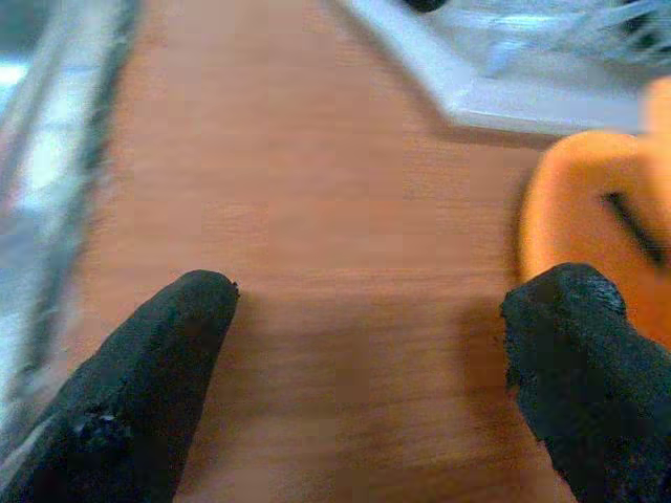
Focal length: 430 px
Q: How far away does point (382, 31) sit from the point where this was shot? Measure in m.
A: 0.21 m
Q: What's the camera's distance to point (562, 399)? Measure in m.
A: 0.07 m
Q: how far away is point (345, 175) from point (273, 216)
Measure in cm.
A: 4 cm
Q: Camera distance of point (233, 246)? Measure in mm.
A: 132 mm
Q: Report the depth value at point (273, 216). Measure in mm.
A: 143 mm
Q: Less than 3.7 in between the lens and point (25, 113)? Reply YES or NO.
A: NO
